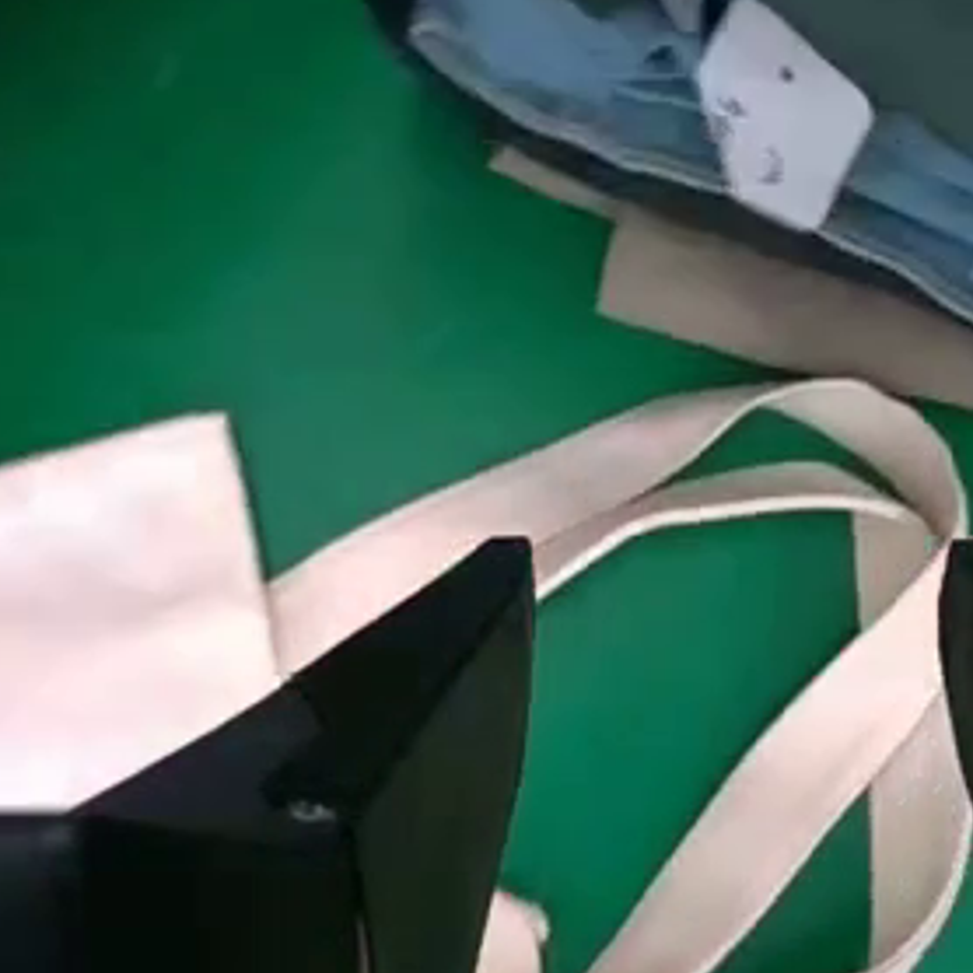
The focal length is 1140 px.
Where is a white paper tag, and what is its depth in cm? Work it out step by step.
Position in the image: (785, 106)
Edges: (696, 75), (856, 155)
Size in the image = √((856 - 696)² + (155 - 75)²) = 179 px
Real size ≈ 3.2 cm
Depth = focal length · real size / size in the image = 1140 · 3.2 / 179 = 20.4 cm
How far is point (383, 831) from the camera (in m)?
0.062
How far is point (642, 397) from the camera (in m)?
0.287
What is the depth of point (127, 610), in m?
0.253
